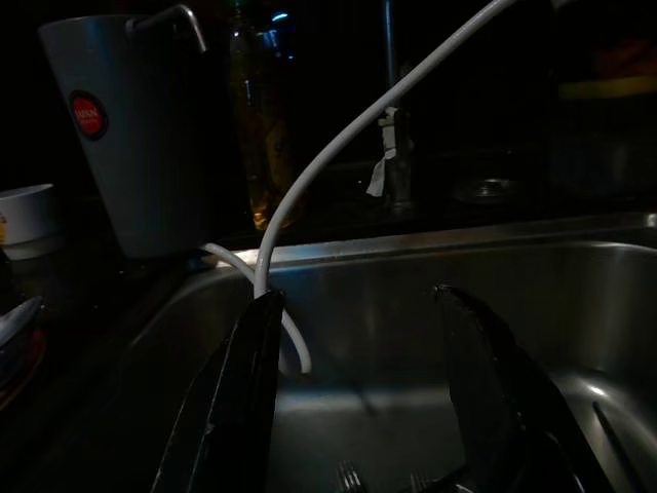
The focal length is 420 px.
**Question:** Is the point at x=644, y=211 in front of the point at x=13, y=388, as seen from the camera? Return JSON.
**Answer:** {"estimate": false}

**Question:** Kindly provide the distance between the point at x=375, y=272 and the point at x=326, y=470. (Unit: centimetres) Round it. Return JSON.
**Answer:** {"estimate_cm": 22}

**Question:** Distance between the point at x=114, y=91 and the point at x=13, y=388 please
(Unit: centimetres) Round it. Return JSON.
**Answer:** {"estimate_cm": 27}

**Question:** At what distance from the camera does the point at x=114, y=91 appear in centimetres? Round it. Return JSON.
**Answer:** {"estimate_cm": 40}

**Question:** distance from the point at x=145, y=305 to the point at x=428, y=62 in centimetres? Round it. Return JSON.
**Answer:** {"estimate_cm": 35}

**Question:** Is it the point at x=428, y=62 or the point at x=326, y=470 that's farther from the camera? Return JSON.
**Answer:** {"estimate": "point at x=326, y=470"}

